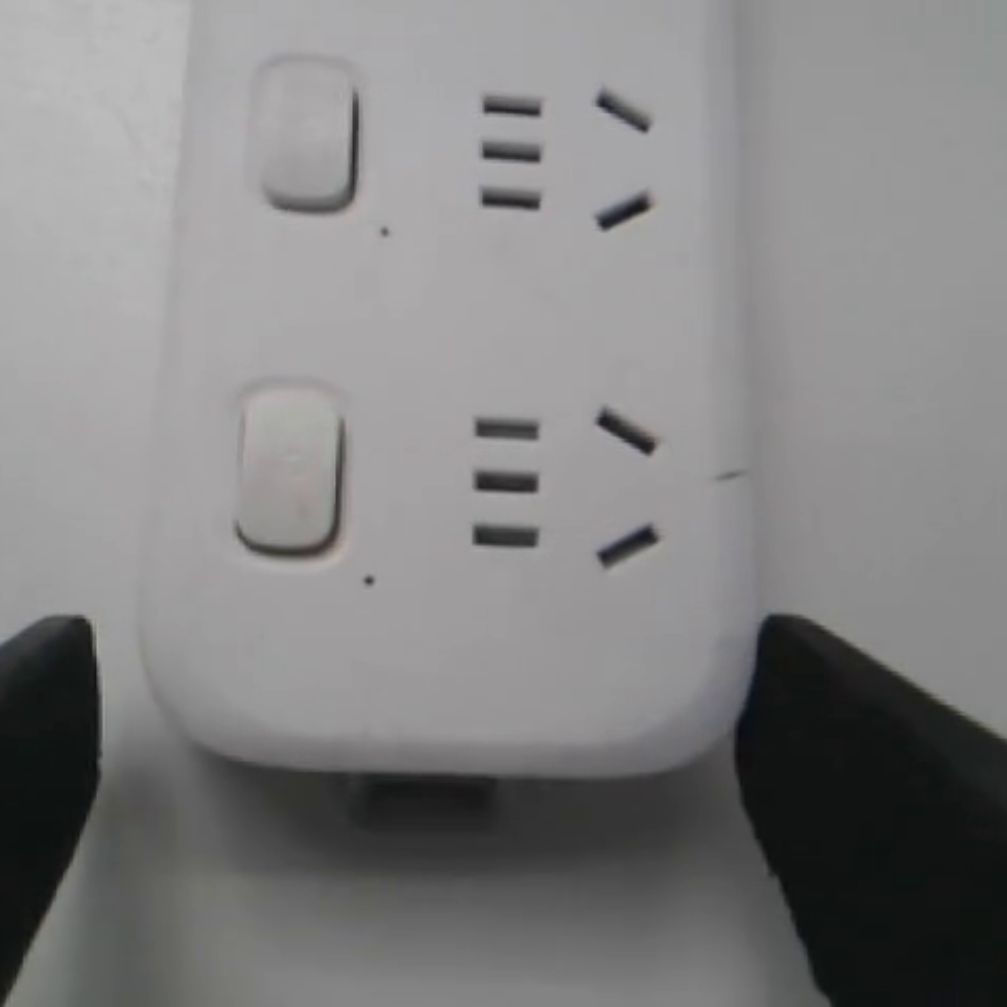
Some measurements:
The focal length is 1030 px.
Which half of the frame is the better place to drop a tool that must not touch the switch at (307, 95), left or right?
right

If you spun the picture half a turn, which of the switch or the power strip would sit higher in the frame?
the power strip

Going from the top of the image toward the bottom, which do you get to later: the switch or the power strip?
the power strip

